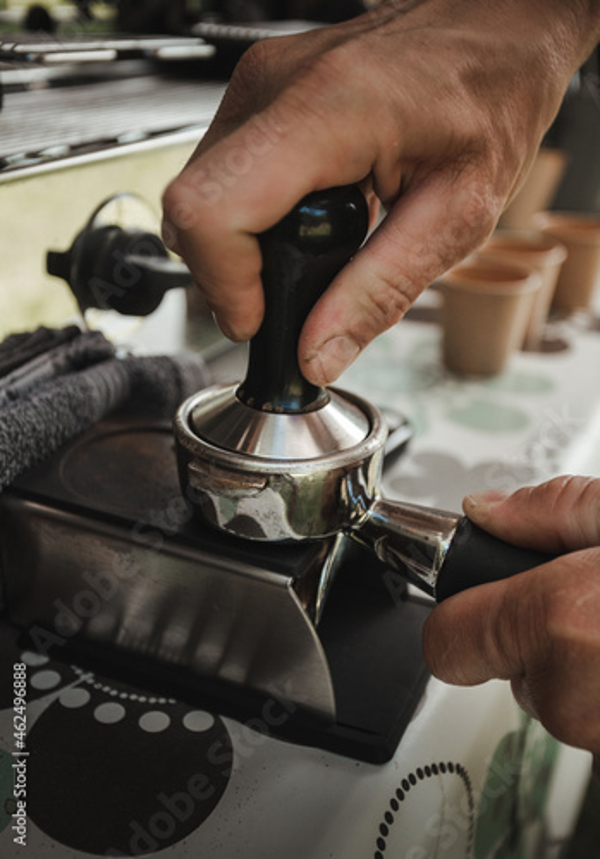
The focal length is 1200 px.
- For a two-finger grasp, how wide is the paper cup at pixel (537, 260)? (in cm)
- Approx. 7.4 cm.
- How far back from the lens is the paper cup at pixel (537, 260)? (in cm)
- Approx. 75.1 cm.
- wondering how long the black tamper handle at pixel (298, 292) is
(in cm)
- Approx. 7.2 cm.
